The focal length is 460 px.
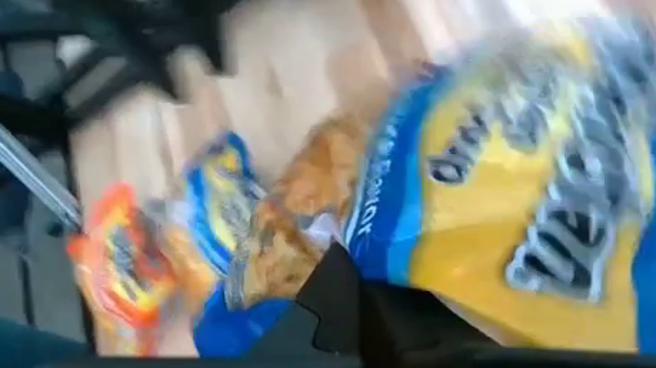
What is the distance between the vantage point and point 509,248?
0.086 meters

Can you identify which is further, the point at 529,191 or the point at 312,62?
the point at 312,62

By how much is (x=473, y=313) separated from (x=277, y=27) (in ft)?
1.191

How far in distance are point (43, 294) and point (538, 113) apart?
7.076 ft

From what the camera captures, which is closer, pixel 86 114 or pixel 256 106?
pixel 256 106

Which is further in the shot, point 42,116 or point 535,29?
point 42,116

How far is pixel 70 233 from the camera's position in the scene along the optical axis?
1.599ft

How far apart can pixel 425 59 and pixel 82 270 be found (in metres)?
0.346

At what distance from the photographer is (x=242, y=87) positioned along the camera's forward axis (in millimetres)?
408

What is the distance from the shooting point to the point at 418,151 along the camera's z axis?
0.102 metres

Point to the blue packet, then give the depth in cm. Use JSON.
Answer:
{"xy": [555, 197], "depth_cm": 9.2}

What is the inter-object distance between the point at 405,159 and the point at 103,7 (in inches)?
4.75

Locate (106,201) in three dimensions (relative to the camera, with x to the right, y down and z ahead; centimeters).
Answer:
(-20.5, 1.7, 41.2)

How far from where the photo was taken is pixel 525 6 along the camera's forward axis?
303 millimetres

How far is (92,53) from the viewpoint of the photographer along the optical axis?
0.496m

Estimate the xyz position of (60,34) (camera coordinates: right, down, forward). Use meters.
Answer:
(-0.240, -0.134, 0.394)

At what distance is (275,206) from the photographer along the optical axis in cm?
12.1

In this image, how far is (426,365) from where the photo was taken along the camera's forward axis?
5.6 centimetres
